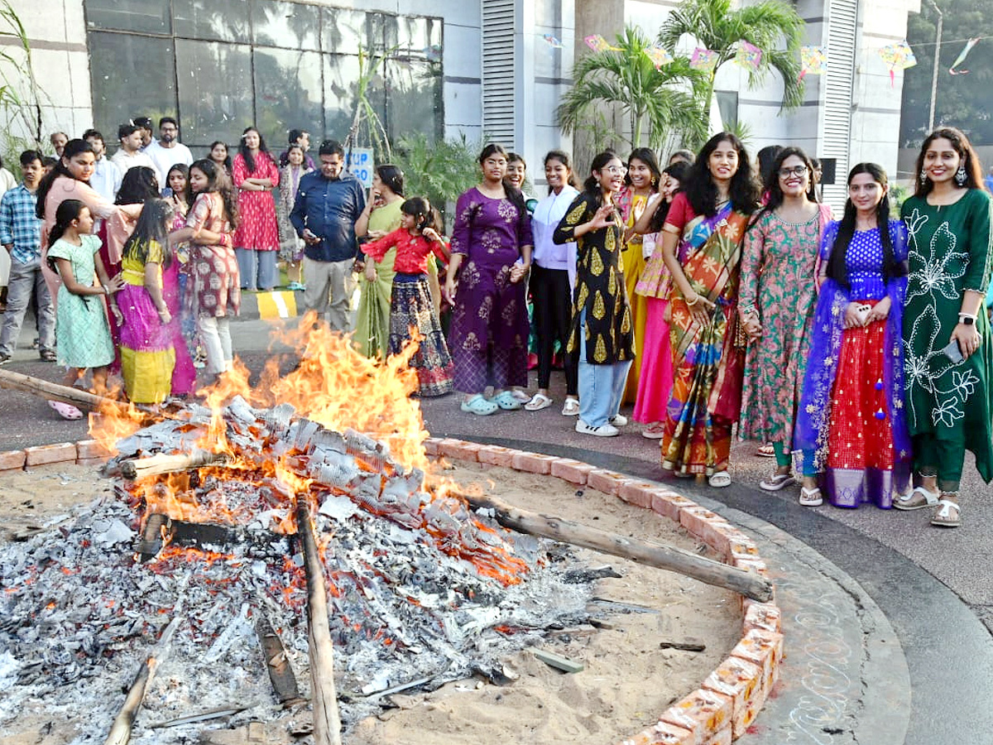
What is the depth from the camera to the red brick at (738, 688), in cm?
334.4
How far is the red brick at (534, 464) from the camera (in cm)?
625.6
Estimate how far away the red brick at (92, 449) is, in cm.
648.8
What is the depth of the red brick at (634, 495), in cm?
567.2
